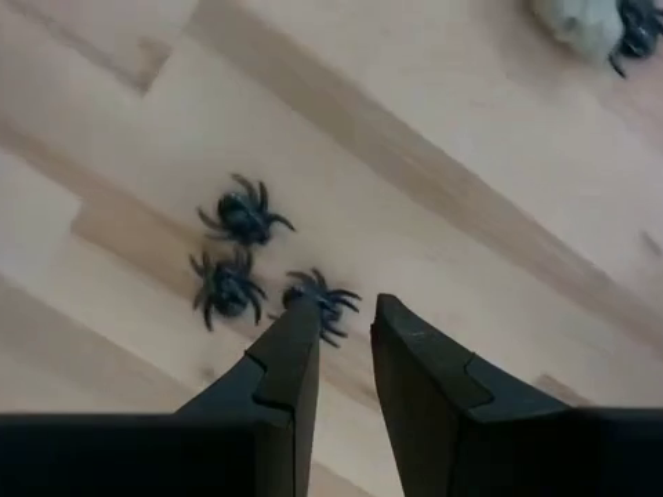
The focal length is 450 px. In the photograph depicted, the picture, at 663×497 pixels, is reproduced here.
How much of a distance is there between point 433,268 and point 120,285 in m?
0.12

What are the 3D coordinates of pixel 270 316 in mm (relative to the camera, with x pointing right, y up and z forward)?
(-24, -26, 171)

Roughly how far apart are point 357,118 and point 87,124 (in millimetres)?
93

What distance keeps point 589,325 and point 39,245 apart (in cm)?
21.0

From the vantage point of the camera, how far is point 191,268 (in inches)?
6.52

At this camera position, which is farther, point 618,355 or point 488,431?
point 618,355

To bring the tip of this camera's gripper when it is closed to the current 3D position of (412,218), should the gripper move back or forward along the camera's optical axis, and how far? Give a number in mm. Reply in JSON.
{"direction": "forward", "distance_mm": 54}

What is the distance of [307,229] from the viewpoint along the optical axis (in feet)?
0.54

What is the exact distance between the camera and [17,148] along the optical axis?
0.15m

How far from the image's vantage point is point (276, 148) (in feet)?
0.51

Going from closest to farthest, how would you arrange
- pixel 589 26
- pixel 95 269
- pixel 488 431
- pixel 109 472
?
1. pixel 109 472
2. pixel 488 431
3. pixel 589 26
4. pixel 95 269

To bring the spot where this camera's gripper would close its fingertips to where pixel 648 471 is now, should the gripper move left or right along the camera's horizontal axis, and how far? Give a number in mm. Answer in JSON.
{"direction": "right", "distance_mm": 21}

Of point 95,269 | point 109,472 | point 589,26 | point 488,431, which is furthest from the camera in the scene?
point 95,269

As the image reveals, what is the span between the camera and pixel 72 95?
14.9cm

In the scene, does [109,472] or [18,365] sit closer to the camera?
[109,472]

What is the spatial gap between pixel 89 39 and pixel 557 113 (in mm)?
160

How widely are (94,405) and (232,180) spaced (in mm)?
110

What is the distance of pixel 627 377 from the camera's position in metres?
0.18

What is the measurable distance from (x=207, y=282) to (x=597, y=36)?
0.15m

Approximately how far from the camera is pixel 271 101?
0.500ft

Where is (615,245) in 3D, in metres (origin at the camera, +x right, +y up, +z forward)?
(0.104, 0.001, 0.168)

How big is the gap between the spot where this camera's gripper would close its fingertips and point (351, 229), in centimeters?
6.0

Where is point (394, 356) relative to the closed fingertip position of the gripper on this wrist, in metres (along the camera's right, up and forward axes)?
(0.007, -0.002, -0.022)

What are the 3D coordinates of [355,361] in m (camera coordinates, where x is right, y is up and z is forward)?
(0.009, -0.044, 0.177)

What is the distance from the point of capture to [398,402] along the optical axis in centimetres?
8.6

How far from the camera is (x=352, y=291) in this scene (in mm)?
170

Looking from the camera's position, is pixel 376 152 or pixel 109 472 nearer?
pixel 109 472
